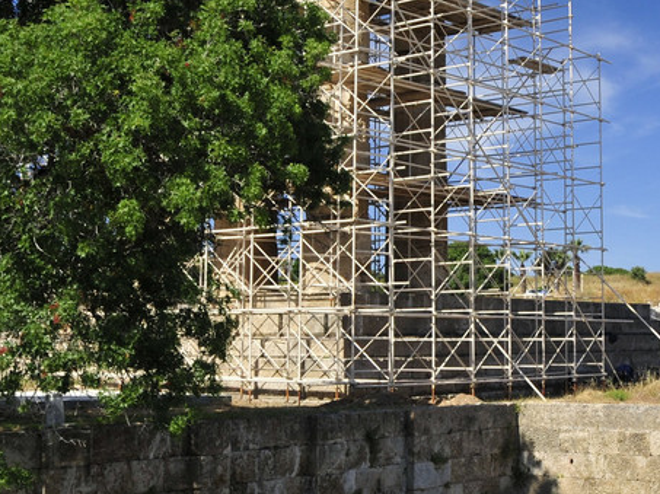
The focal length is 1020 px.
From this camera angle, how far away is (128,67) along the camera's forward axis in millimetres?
7354

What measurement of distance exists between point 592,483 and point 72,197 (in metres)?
7.84

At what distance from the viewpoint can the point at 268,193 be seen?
9.96m

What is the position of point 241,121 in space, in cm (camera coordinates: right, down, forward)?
(-65, -95, 781)

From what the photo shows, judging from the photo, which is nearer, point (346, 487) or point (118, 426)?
point (118, 426)

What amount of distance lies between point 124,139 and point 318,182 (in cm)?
355

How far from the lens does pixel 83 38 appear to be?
716 cm

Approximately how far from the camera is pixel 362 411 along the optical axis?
11.4 m

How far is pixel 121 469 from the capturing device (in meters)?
9.38

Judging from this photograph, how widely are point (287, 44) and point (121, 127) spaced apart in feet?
7.27

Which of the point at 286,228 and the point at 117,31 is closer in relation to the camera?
the point at 117,31

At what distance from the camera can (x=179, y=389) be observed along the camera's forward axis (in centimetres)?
810

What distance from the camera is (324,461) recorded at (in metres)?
10.9

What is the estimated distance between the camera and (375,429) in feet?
37.4

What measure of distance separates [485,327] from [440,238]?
1.99 metres

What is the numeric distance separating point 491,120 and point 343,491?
403 inches

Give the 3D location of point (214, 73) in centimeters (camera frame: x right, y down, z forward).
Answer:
(-83, -128, 761)

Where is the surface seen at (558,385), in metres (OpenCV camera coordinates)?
(4.47, 2.70, 19.63)

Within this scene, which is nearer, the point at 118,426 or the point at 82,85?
the point at 82,85

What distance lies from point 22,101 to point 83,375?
1883 mm

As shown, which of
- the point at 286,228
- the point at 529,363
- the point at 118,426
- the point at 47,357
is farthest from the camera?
the point at 529,363

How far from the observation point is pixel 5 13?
29.6ft

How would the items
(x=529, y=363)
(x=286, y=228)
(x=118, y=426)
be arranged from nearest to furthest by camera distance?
(x=118, y=426)
(x=286, y=228)
(x=529, y=363)
